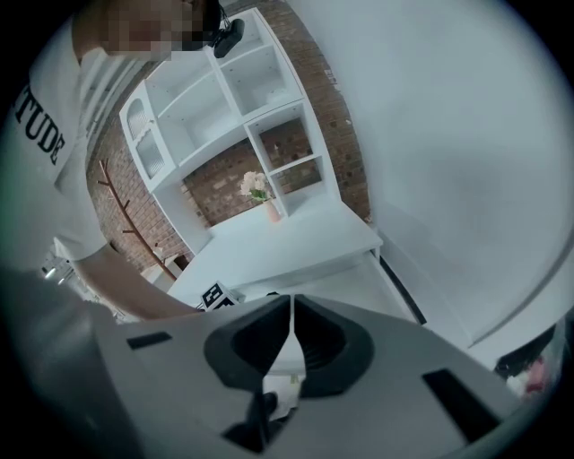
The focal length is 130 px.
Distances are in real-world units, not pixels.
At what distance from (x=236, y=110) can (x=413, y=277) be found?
1.288 meters

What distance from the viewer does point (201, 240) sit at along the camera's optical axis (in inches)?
34.89

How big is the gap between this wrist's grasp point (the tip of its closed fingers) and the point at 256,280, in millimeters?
337

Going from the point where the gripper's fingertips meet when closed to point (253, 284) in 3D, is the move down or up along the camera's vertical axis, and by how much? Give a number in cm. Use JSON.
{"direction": "down", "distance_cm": 12.5}

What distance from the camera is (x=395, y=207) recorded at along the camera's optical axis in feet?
2.211

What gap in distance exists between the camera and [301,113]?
532mm

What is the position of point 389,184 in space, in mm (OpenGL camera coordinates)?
(544, 258, -645)

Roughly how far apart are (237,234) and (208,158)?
513mm

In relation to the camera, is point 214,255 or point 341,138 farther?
point 341,138

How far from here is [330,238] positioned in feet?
1.478

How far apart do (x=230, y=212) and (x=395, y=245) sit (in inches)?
48.17

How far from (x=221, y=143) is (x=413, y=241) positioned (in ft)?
3.748

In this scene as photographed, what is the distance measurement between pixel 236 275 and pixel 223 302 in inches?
8.39

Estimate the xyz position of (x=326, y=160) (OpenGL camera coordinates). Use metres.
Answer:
(0.149, 0.315, -0.559)

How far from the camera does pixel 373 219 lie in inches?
39.87

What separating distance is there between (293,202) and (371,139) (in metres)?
0.594

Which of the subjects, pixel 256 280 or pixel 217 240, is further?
pixel 217 240

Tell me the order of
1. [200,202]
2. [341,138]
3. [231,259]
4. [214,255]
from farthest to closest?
1. [200,202]
2. [341,138]
3. [214,255]
4. [231,259]

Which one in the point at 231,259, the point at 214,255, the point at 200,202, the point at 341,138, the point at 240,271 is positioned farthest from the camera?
the point at 200,202

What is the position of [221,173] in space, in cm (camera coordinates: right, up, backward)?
(-49.6, 39.8, -84.7)

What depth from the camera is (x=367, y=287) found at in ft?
1.177

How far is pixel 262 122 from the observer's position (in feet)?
1.669

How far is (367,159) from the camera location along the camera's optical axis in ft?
2.488

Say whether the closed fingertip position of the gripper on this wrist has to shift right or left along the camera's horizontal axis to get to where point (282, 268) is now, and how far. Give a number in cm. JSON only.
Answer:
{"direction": "left", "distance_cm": 2.6}

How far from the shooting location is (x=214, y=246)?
2.616 ft

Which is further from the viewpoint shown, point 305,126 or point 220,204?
point 220,204

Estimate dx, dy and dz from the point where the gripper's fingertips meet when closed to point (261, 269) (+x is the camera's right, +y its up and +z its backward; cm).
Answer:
(-10.0, -8.1, -34.0)
